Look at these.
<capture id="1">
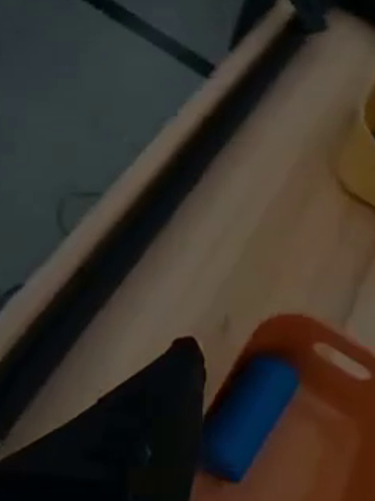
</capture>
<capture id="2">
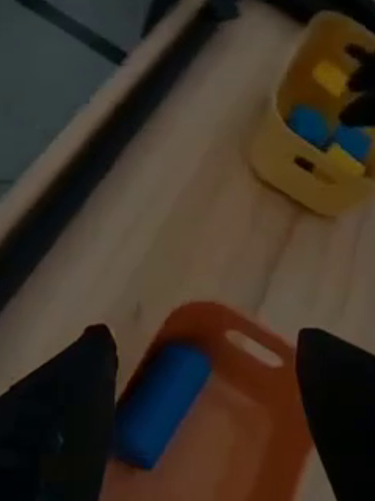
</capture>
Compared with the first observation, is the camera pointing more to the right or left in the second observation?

right

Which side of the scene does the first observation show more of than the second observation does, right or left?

left

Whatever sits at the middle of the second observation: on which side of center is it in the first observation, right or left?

right

